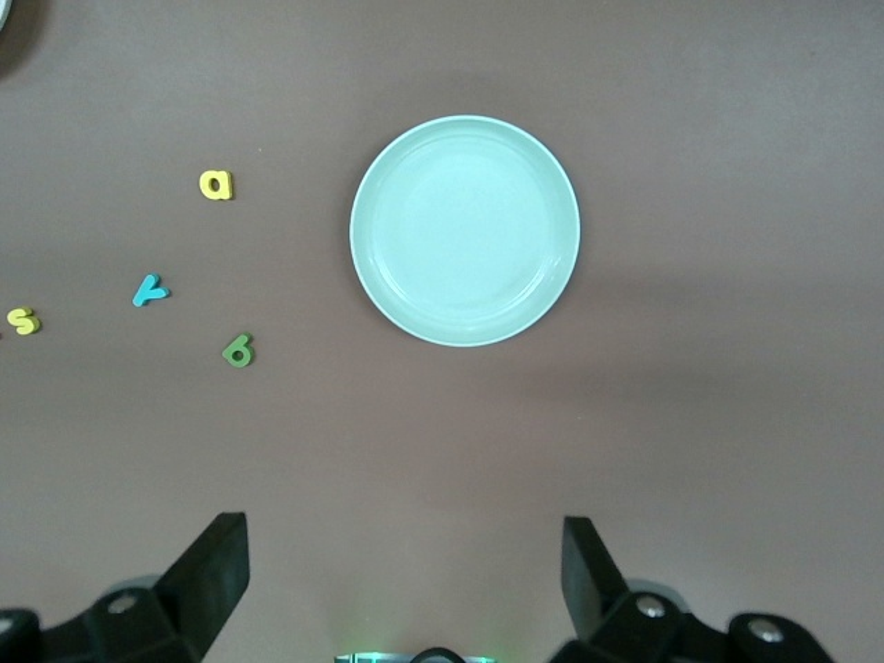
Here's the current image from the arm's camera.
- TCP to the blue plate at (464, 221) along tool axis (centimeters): 33
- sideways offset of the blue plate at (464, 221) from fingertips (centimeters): 3 right
